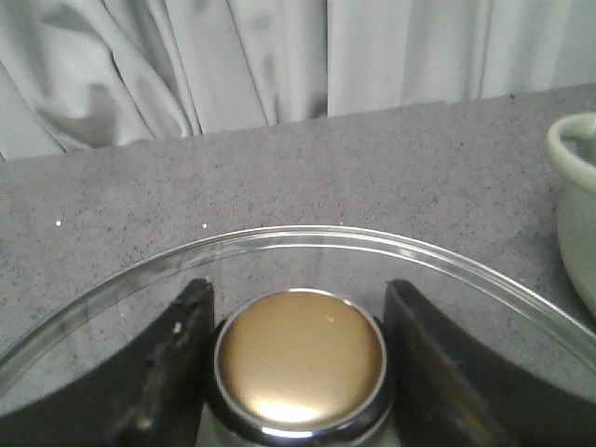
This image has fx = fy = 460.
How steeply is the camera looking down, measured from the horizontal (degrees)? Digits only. 38
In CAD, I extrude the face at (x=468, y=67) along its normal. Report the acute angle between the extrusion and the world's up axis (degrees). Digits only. 87
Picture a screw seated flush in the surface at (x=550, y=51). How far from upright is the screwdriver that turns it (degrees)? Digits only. 86
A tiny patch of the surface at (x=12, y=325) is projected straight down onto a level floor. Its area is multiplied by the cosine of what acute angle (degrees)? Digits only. 0
